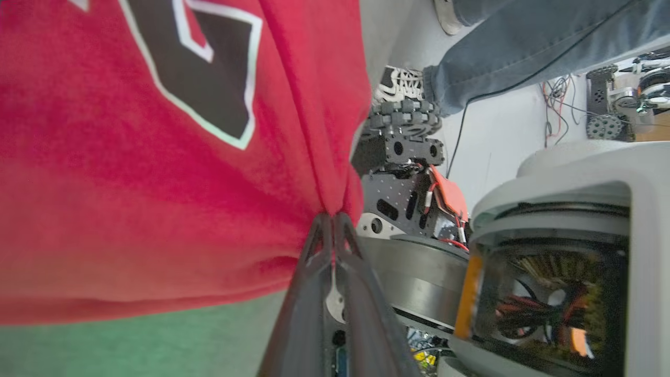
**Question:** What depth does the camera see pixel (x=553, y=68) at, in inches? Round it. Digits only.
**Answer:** 21

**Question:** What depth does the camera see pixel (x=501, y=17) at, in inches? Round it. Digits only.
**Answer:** 22

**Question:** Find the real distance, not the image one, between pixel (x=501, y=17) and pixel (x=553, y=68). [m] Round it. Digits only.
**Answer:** 0.16

